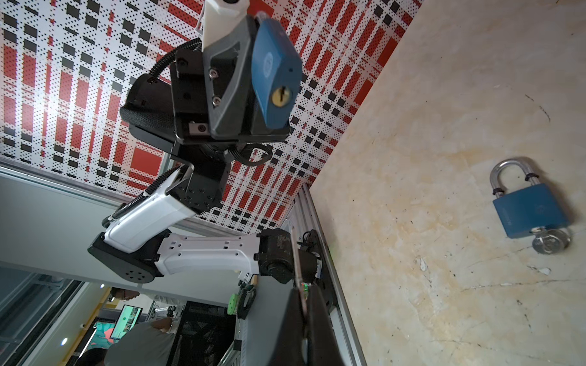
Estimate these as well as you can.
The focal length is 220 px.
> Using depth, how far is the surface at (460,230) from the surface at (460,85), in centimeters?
21.8 cm
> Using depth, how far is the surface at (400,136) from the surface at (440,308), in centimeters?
27.6 cm
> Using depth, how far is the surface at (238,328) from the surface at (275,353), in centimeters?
90.3 cm
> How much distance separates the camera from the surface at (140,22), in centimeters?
50.7 cm
